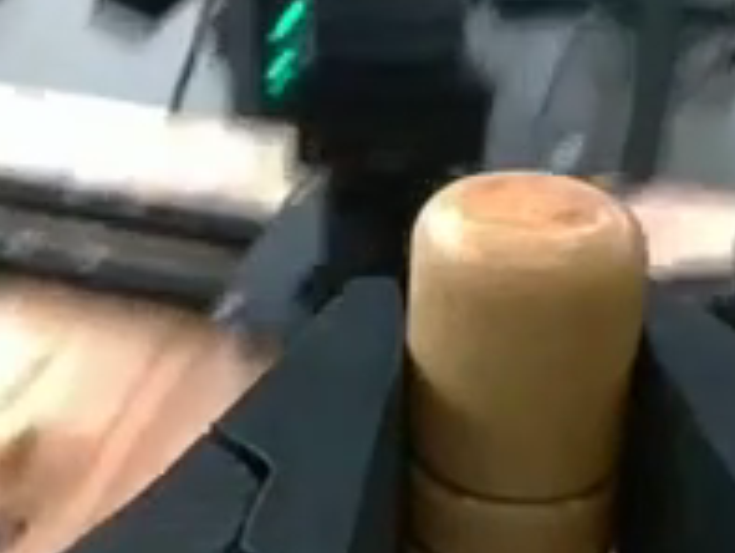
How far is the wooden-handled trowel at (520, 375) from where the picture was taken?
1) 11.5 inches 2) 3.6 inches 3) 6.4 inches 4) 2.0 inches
2)
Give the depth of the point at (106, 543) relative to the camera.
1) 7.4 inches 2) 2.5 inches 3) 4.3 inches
2)
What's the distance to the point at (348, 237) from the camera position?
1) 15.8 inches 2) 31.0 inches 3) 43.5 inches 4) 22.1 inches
4)
